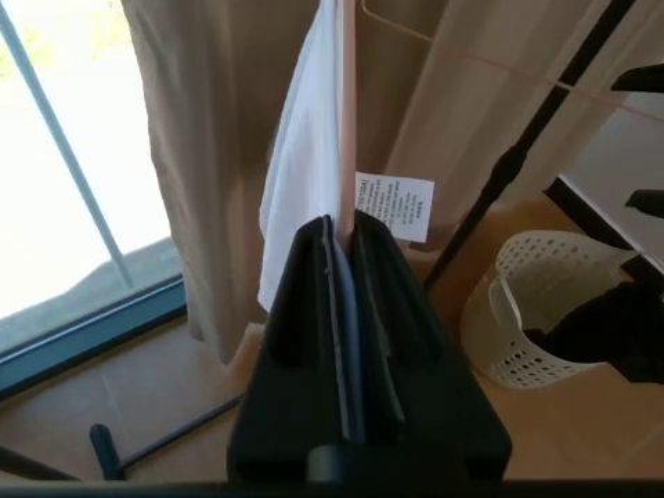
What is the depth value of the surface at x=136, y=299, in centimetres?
127.0 centimetres
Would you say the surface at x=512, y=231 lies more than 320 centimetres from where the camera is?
no
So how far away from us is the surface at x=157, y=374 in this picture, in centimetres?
119.4 centimetres
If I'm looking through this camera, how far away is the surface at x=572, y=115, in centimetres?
132.5 centimetres
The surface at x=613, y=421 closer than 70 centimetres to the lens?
no
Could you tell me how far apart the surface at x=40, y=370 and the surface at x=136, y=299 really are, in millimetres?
296 millimetres
